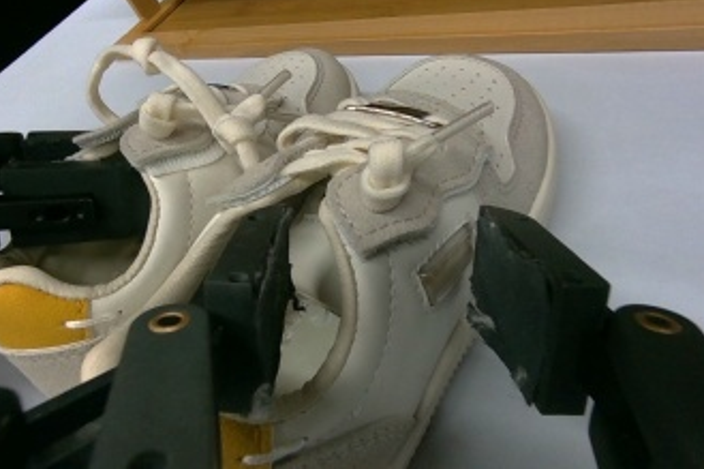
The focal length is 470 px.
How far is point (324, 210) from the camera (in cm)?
8.6
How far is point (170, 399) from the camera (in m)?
0.053
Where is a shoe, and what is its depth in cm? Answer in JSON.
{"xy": [377, 249], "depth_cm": 8.4}
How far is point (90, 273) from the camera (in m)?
0.127
